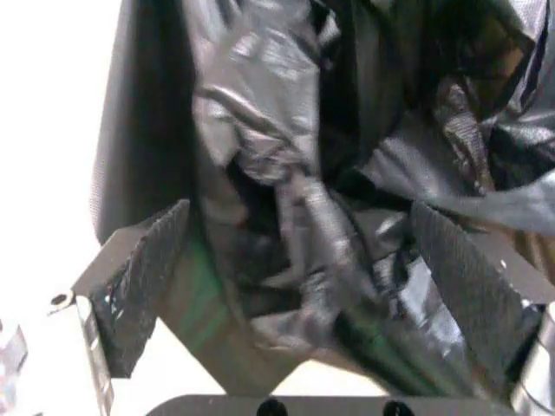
> Let me know how far beyond pixel (x=60, y=27) pixel (x=34, y=192) sits along the viewing direction.
3.0 centimetres
> Let me know how far beyond pixel (x=67, y=148) pixel (x=135, y=391) sits along the viewing direction.
10.2 centimetres
> Let me know how far beyond pixel (x=50, y=256) pixel (x=155, y=387) sits along the viewing direction.
8.2 centimetres
> Distance of pixel (x=32, y=293) from the lens?
22.5 centimetres
> Please compute the straight-line distance between pixel (x=60, y=27) and pixel (x=32, y=293).
15.9 centimetres
> How much is the distance from pixel (x=34, y=192) to pixel (x=135, y=391)?
18.4 centimetres
